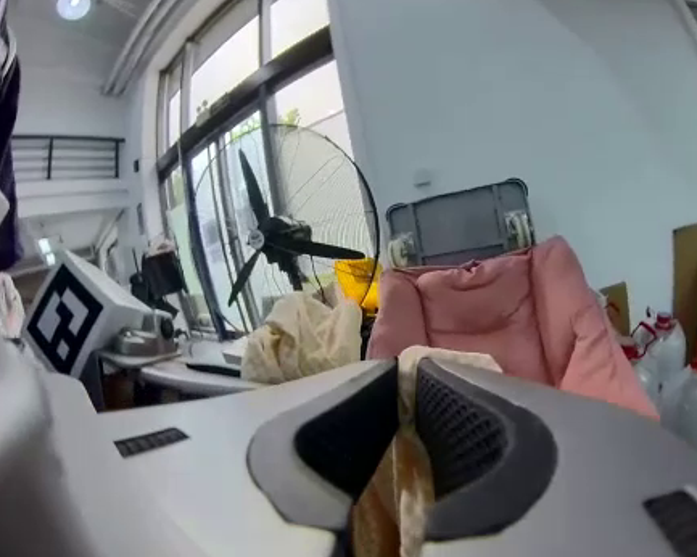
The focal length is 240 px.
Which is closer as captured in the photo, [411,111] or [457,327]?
[457,327]

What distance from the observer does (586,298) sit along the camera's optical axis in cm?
43.9

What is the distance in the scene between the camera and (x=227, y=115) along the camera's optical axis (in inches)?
85.67

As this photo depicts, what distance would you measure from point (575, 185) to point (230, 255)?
301.4cm

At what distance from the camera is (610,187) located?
69.2 cm

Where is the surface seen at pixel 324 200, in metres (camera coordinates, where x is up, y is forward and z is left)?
(0.593, 1.830, 0.199)

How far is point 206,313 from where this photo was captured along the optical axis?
10.503 feet

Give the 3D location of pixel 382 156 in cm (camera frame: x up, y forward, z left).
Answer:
(68.4, 125.2, -17.1)

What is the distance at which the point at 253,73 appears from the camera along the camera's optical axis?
185.2 centimetres

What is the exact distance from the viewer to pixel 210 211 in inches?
105.56

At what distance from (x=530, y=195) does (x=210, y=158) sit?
310.8cm

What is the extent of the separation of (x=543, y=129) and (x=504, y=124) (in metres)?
0.202

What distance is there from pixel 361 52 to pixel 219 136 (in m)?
1.925

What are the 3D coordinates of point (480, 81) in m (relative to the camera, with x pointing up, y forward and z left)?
(1.012, 0.867, -0.637)

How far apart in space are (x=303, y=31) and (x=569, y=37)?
210.8 centimetres

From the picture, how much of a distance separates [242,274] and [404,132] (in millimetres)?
1065

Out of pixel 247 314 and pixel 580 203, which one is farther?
pixel 247 314

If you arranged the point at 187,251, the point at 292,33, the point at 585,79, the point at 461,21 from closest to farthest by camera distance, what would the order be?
the point at 585,79, the point at 461,21, the point at 292,33, the point at 187,251

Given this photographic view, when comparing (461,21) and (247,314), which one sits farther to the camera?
(247,314)

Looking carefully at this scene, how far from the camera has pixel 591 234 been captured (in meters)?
0.811

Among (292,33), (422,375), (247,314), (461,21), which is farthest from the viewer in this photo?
(247,314)

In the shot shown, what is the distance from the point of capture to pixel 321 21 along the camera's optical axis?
142.9 cm

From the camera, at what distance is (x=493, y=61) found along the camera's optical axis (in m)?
0.797
